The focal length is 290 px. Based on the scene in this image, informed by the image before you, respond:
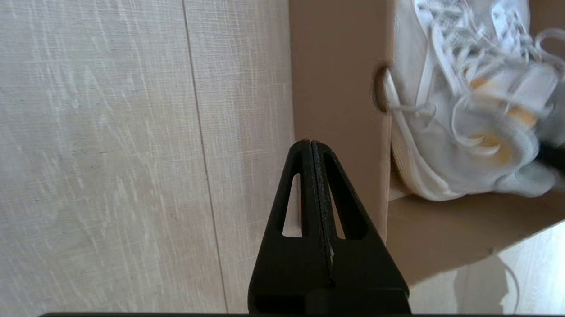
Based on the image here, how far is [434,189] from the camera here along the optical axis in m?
0.28

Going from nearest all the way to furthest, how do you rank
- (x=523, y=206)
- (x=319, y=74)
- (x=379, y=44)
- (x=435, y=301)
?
(x=379, y=44), (x=319, y=74), (x=523, y=206), (x=435, y=301)

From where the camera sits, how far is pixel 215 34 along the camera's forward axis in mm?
228

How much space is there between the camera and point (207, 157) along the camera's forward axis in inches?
9.87

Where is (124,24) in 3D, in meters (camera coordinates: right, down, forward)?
(-0.110, -0.094, 0.204)

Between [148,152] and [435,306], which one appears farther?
[435,306]

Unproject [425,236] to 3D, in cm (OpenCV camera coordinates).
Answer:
(13.3, 7.3, 26.9)

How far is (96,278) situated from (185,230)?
78 millimetres

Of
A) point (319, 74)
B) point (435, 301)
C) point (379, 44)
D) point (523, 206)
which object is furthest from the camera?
point (435, 301)

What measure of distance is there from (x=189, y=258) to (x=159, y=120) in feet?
0.42

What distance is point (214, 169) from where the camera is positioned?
0.26 meters

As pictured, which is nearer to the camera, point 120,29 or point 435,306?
point 120,29

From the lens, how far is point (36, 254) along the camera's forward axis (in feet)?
0.71

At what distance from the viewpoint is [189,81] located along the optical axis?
230 millimetres

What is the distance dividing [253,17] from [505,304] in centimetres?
64.0

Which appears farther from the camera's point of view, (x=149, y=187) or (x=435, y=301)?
(x=435, y=301)

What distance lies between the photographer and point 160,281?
0.26 metres

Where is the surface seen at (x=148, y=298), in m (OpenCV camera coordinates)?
(-0.121, 0.127, 0.261)

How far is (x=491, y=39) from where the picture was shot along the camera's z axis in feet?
0.81

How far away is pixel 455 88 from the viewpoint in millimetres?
233

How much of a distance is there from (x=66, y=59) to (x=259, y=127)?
146 mm

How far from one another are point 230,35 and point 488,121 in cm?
21.7

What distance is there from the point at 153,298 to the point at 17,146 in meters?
0.16
